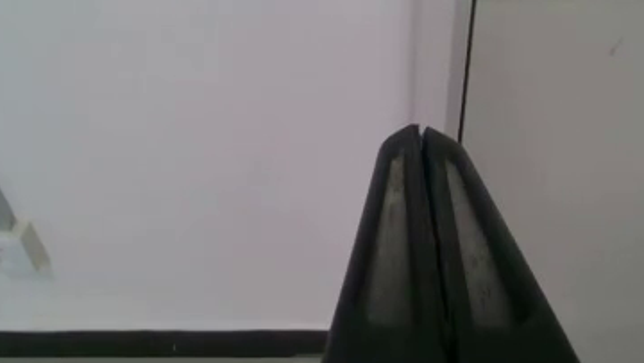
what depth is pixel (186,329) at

82.9 cm

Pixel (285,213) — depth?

69.1 cm

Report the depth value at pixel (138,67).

59.0 cm

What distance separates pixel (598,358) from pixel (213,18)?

44.9 cm

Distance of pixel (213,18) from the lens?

55.5 cm

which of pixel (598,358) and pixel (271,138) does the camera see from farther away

pixel (271,138)

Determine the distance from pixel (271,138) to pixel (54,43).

22.4 cm

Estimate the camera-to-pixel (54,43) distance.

58.0 cm

